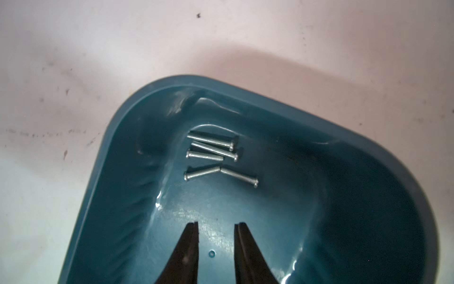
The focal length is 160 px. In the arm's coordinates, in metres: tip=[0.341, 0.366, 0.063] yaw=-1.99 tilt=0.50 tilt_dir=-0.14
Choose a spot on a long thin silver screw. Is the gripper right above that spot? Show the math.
Long thin silver screw: at (253, 180)
Going straight down, the gripper lands at: (230, 202)
Offset right in the image ≈ 0.021 m
Offset up in the image ≈ 0.020 m
Image right, in the arm's axes = (cos(yaw), sin(yaw)) = (cos(-1.99), sin(-1.99)) = (-0.407, -0.913)
Image up, in the arm's axes = (-sin(yaw), cos(yaw)) = (0.913, -0.407)
Move = offset right · image right + offset up · image up = 0.021 · (-0.407, -0.913) + 0.020 · (0.913, -0.407) = (0.010, -0.027) m
Goal = tip + move = (0.341, 0.366) + (0.010, -0.027) = (0.351, 0.339) m
Distance to move = √(0.010² + (-0.027)²) = 0.029 m
Lined up (within 0.02 m)? 0.029 ≥ 0.02, so no
